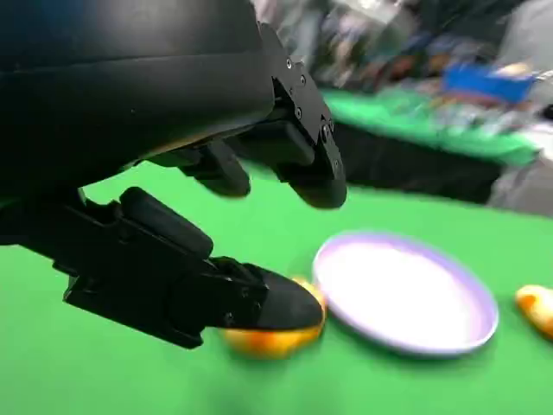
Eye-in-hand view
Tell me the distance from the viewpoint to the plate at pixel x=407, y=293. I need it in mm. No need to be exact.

Somewhere near 392 millimeters.

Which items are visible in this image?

A black robotic gripper, a pale plate with a purple rim, two orange and yellow objects, and a blurred blue container among background clutter are visible.

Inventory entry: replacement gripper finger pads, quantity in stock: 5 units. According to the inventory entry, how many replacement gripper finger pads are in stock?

The inventory entry lists 5 units of replacement gripper finger pads in stock.

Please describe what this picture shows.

A black robotic gripper is positioned over a green surface holding a pale plate with a purple rim and two orange and yellow objects, with a blurred, cluttered area in the background.

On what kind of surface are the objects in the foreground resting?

A bright green tabletop

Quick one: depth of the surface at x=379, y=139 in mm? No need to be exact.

I'd say 992 millimeters.

